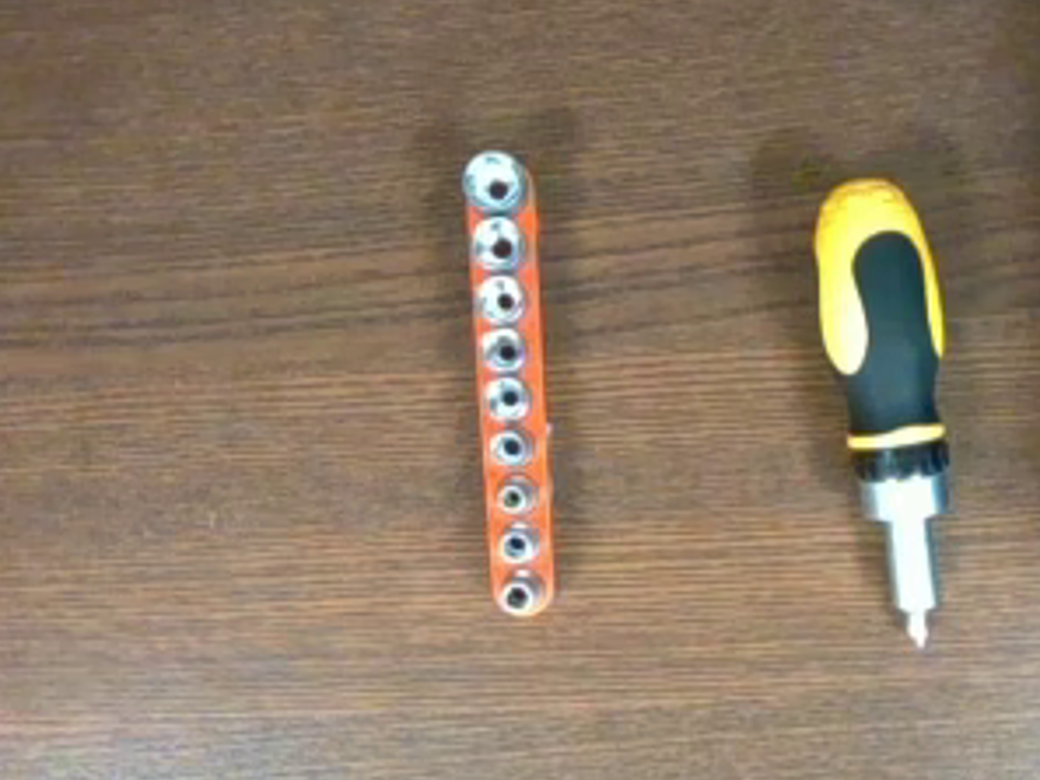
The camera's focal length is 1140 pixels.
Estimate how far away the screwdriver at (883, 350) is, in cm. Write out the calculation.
Actual size ≈ 10.9 cm
Opposite edges: (874, 179), (897, 605)
Size in pixels = √((897 - 874)² + (605 - 179)²) = 427 px
Depth = focal length · actual size / size in pixels = 1140 · 10.9 / 427 = 29.1 cm
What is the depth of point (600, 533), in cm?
31.0
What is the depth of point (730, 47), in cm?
30.9
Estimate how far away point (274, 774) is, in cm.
31.4
